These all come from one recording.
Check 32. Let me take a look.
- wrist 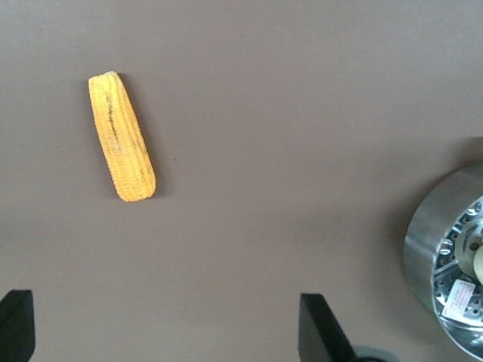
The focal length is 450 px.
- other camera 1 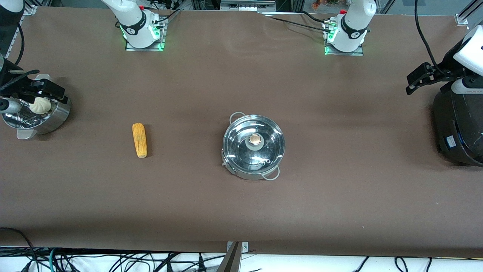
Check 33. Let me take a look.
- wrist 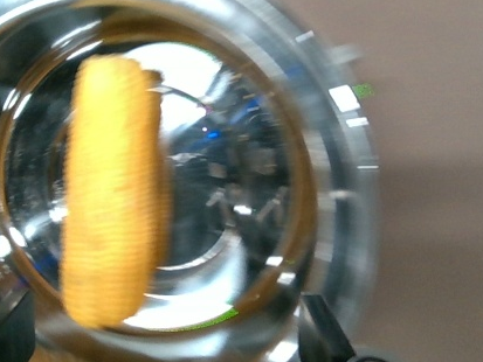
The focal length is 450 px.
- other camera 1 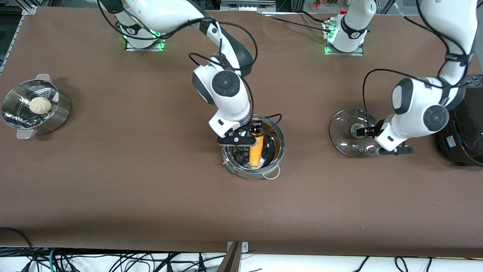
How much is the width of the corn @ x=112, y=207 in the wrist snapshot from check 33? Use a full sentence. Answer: Measured across, the corn @ x=112, y=207 in the wrist snapshot from check 33 comes to 2.0 inches.
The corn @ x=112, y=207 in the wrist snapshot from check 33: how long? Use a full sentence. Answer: A ruler laid along the corn @ x=112, y=207 in the wrist snapshot from check 33 would read about 5.3 inches.
